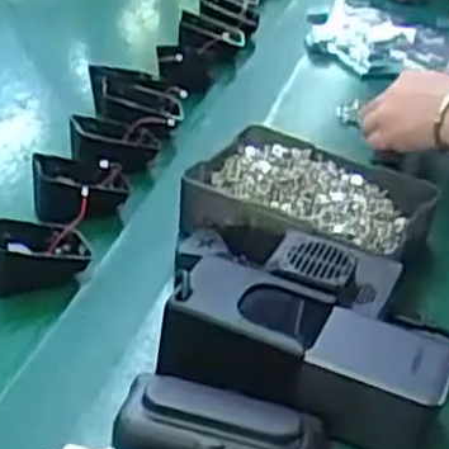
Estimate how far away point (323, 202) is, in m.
0.621
